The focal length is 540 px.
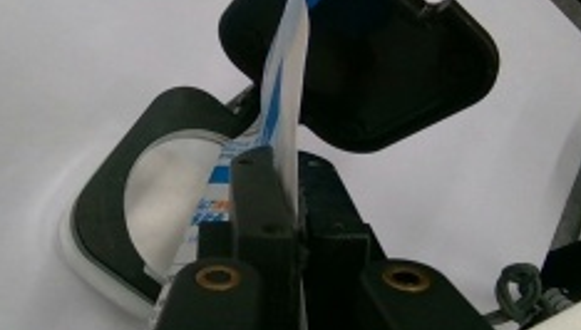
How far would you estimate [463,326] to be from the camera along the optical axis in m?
0.068

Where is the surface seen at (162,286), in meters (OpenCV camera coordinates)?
(-0.043, 0.041, 0.176)

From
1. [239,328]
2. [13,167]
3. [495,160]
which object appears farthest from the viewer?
[495,160]

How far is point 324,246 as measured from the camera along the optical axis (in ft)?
0.286

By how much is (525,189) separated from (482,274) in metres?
0.075

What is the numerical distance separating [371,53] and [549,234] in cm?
28.6

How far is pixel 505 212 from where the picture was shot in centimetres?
37.9

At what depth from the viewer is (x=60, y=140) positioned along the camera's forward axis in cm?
24.7

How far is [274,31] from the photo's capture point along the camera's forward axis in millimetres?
178

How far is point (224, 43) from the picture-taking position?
190 millimetres

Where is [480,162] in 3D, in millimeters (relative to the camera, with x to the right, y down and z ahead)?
(125, -1, 379)

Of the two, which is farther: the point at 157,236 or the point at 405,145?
the point at 405,145

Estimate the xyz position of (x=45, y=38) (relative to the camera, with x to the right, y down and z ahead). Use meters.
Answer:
(-0.120, -0.062, 0.255)

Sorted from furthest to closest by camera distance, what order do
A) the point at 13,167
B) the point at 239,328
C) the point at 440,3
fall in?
the point at 13,167 → the point at 440,3 → the point at 239,328

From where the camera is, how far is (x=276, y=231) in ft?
0.282

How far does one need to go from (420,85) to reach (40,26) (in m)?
0.188

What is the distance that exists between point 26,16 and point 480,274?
305 millimetres

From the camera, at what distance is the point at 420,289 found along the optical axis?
0.076 m

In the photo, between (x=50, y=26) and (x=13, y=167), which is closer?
(x=13, y=167)

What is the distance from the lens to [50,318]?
0.227 metres

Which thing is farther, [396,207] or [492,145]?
[492,145]

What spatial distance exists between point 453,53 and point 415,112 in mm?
25

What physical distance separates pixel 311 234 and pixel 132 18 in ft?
0.747
